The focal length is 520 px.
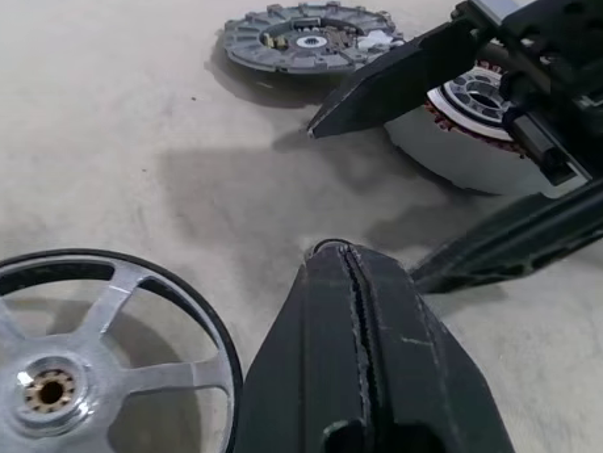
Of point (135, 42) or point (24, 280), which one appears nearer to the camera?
point (24, 280)

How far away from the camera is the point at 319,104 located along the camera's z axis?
0.244 m

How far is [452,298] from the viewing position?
18.2 centimetres

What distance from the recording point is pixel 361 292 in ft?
0.250

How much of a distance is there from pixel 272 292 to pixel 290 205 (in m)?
0.041

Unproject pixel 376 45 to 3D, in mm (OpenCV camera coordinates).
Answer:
(35, -85, 240)

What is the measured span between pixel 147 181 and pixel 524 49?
0.141 meters

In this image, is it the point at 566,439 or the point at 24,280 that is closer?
the point at 24,280

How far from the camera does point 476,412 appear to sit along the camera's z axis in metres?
0.062

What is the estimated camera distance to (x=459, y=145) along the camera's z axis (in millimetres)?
207

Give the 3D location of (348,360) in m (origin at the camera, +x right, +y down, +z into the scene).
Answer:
(0.006, 0.017, 0.065)

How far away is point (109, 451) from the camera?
0.109 m

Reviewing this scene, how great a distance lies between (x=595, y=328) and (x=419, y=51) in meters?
0.120

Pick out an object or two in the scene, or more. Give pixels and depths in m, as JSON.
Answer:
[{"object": "motor housing", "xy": [461, 138], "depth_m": 0.204}, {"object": "spoked rotor", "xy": [47, 388], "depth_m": 0.113}, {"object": "notched lid", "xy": [309, 37], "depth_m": 0.254}]

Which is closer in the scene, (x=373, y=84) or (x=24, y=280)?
(x=24, y=280)

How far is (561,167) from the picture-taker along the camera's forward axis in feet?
0.561

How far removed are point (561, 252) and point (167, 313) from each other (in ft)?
0.389

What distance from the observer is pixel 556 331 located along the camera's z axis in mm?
182
